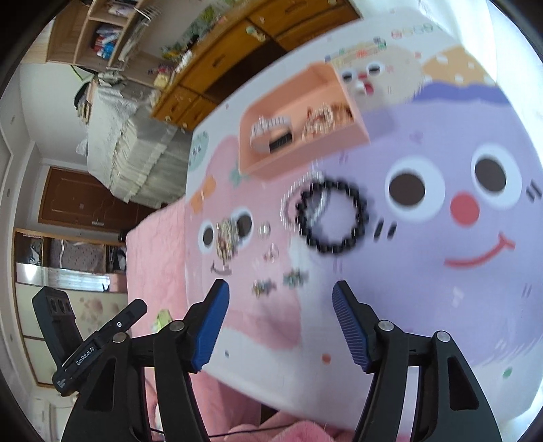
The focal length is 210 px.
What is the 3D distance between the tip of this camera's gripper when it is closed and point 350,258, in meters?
0.118

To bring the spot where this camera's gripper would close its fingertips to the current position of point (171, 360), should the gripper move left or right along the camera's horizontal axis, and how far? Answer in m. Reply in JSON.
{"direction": "left", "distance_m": 0.039}

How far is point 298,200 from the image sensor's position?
273mm

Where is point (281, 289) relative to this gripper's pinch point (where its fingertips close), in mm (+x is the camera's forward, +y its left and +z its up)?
(147, 0, -39)

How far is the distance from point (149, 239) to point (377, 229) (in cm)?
131.1

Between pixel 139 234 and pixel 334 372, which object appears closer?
pixel 334 372

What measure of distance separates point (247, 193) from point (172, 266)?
69.0cm

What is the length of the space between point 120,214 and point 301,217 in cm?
360.7

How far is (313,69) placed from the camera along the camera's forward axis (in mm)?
227

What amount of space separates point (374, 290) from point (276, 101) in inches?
12.11

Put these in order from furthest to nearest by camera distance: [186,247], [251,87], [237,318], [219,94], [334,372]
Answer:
[219,94], [186,247], [251,87], [237,318], [334,372]

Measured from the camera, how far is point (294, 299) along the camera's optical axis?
0.860ft

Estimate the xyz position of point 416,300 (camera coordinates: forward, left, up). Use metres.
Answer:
(0.167, -0.135, -0.066)

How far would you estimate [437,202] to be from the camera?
16.2 cm

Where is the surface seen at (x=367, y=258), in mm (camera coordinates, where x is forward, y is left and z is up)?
(207, -93, -26)

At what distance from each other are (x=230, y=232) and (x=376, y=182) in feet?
0.818

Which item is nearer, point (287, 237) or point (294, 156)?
point (294, 156)

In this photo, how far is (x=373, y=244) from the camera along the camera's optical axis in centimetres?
20.5

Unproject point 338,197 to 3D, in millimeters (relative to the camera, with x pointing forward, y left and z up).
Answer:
(236, -67, 43)

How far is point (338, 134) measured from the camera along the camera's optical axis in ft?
0.657

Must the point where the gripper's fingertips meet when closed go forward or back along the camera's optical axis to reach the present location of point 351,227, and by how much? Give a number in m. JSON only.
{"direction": "forward", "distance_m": 0.093}

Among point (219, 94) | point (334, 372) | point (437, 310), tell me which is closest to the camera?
point (437, 310)

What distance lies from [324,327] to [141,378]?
213mm

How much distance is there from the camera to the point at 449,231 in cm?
15.2

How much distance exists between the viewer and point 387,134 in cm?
20.0

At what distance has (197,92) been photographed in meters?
0.849

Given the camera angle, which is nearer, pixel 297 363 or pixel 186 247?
pixel 297 363
